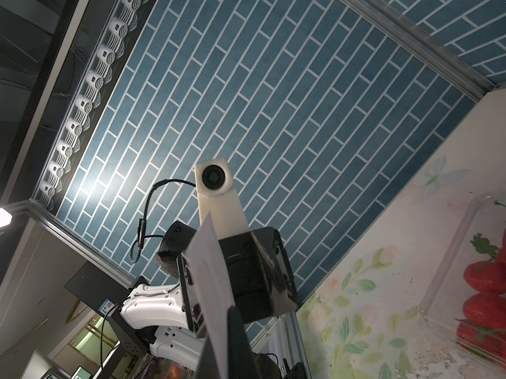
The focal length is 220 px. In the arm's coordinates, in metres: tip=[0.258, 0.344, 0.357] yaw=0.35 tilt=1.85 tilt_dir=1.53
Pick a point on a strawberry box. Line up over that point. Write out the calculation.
Strawberry box: at (479, 300)
Spot straight below the gripper: below the picture
Offset right in the picture ≈ 0.126 m
Offset up in the picture ≈ 0.166 m
Picture right, in the arm's axes = (cos(yaw), sin(yaw)) = (cos(0.35), sin(0.35)) = (0.939, 0.343)
Picture up, in the arm's axes = (-sin(yaw), cos(yaw)) = (-0.343, 0.939)
Move = offset right × picture right + offset up × picture up = 0.126 × (0.939, 0.343) + 0.166 × (-0.343, 0.939) = (0.061, 0.199) m
Goal = tip + move = (0.258, 0.344) + (0.061, 0.199) = (0.319, 0.543) m
Distance to move = √(0.061² + 0.199²) = 0.208 m
Lined up already (within 0.02 m)? 0.208 ≥ 0.02, so no
